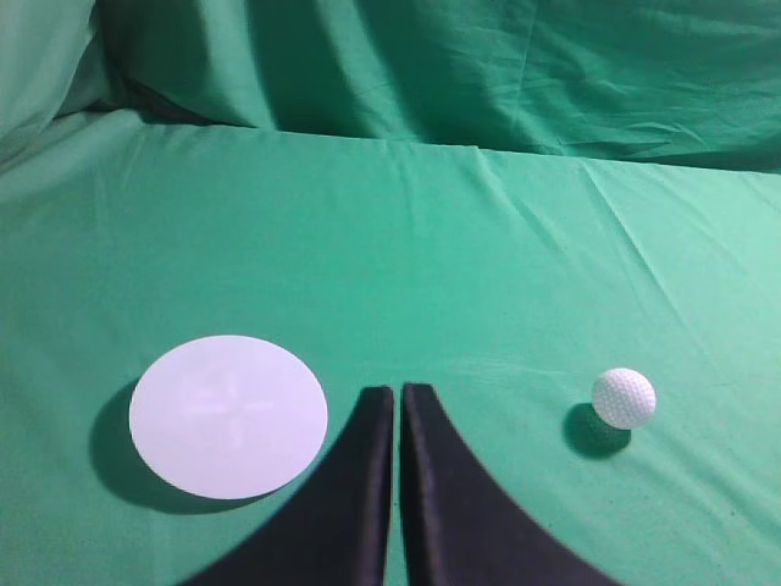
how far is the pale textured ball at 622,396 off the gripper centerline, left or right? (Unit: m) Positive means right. +0.146
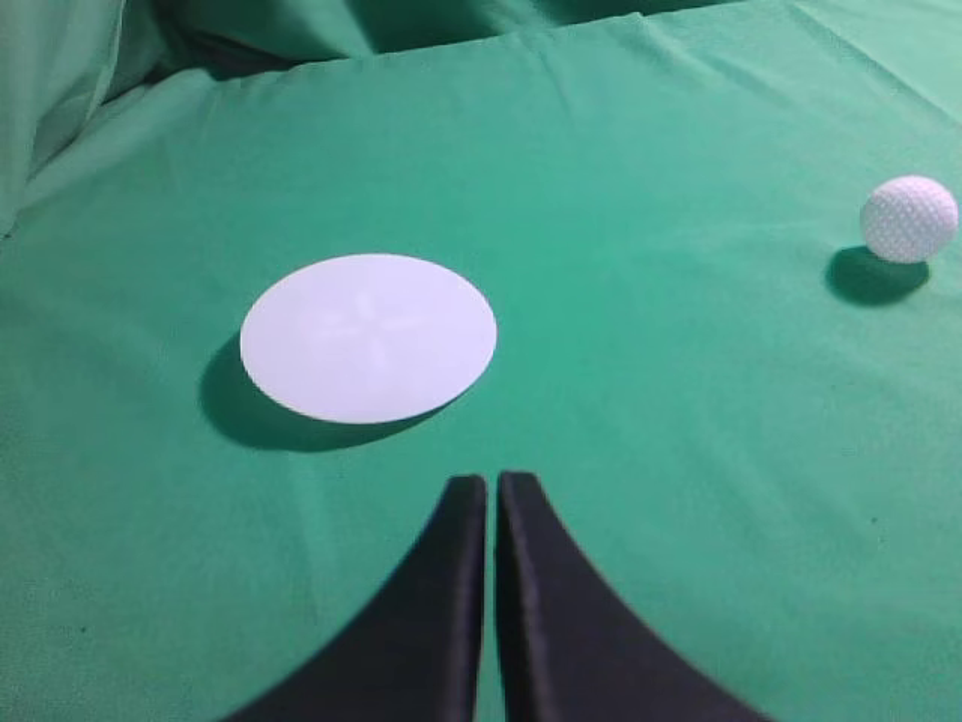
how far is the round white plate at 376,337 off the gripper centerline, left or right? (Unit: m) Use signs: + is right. -0.052
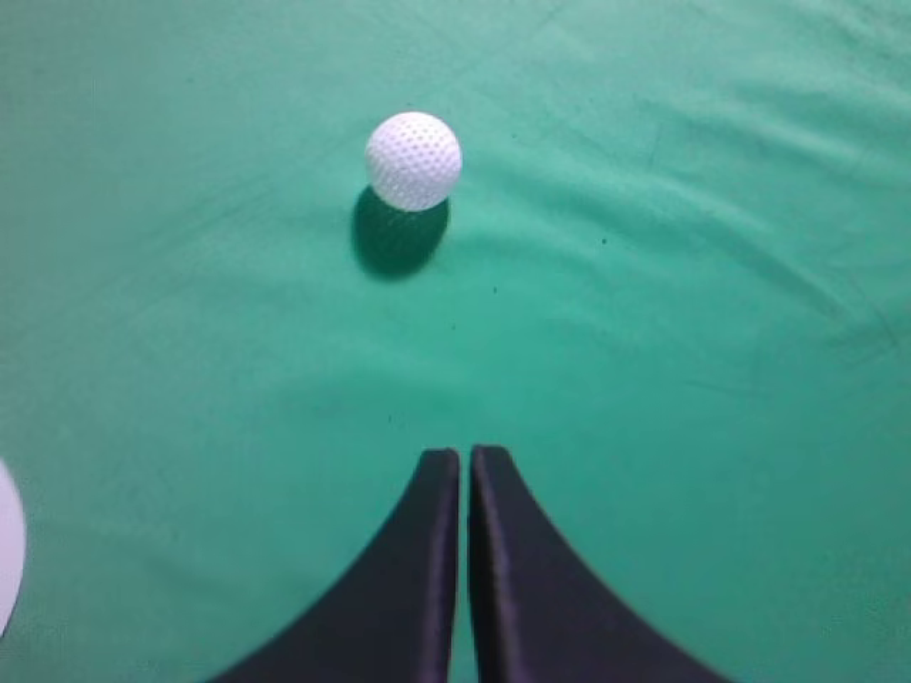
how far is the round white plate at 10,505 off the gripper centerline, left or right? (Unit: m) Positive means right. -0.171
